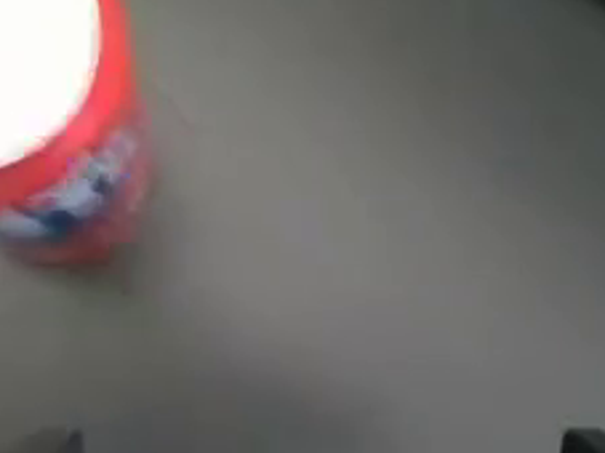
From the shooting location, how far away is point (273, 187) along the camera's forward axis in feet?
0.95

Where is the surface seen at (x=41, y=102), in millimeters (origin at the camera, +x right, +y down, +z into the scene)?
(-49, -23, 162)

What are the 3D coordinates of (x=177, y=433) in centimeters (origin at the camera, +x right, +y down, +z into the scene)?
(-4.1, 6.7, 27.4)

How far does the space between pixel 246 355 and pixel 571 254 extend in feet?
0.38

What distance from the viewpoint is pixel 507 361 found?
11.53 inches

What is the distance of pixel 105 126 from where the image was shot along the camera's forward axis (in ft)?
0.57

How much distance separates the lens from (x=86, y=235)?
234 millimetres

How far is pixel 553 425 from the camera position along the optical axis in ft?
0.96

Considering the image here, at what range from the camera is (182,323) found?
28.0cm

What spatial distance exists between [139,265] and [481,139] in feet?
0.40

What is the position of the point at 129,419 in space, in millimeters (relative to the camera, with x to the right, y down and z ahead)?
(-56, 63, 273)

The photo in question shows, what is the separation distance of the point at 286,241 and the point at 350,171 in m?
0.03

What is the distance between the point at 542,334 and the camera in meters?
0.30

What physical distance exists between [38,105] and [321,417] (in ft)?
0.52

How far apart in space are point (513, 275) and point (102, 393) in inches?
5.62

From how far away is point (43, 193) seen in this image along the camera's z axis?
0.18 meters

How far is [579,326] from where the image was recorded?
0.977ft

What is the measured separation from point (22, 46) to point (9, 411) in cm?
14.6
